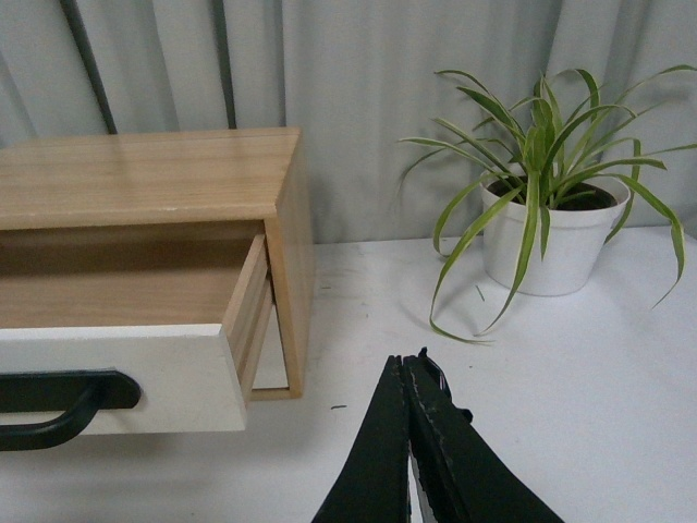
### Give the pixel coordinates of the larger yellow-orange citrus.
not visible

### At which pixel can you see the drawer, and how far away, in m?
(120, 376), 0.228 metres

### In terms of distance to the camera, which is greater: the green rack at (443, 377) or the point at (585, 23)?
no green rack in this image

